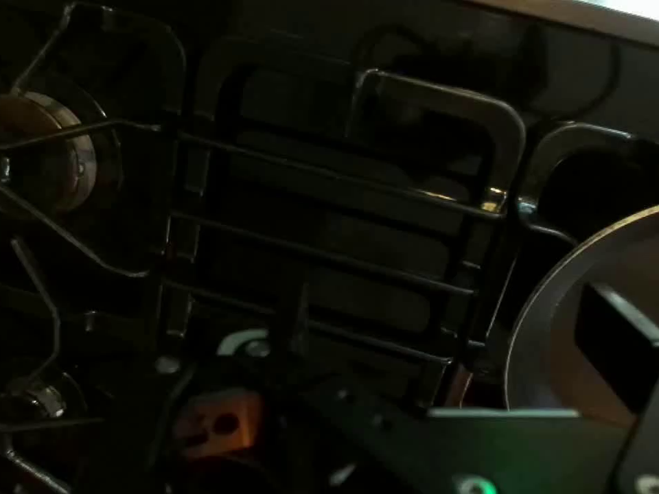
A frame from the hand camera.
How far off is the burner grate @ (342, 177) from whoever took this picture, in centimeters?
I'd estimate 30.8 centimeters.
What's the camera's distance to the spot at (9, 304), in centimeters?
Roughly 39.6 centimeters from the viewpoint.
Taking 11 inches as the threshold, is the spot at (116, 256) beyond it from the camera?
yes
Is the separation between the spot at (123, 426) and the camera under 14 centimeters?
yes
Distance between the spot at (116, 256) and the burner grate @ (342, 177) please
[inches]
7.4 inches
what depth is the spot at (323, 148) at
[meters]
0.329 meters, roughly.
